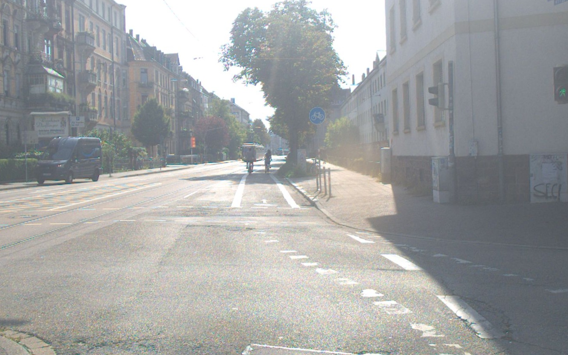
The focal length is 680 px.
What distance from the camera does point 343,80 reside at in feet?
184

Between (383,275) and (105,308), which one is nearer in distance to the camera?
(105,308)

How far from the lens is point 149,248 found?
36.0 feet

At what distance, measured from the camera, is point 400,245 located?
11.1 m

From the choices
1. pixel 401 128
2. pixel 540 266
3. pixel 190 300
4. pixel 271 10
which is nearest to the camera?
pixel 190 300

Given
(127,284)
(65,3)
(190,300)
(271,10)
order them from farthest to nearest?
(65,3), (271,10), (127,284), (190,300)

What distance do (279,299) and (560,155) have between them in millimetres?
10509

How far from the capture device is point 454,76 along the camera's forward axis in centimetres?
1651

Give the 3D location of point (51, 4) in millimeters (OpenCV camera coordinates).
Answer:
(-21521, -15280, 62659)

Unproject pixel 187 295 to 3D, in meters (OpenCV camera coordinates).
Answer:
(-0.99, 1.16, 7.12)

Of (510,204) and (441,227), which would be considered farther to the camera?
(510,204)

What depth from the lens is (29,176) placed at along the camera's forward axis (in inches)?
1664

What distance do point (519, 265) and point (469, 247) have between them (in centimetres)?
214

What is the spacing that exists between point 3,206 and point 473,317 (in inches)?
762

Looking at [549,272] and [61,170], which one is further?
[61,170]

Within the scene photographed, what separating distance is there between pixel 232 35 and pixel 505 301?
159 ft

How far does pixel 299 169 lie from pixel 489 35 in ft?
77.2

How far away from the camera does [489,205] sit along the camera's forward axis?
15438mm

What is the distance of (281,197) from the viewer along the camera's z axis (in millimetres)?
23283

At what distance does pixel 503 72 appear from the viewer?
52.2ft

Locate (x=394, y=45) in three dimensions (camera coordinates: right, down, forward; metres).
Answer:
(4.36, -4.96, 26.85)

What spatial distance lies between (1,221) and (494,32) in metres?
12.5

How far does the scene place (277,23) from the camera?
151 feet
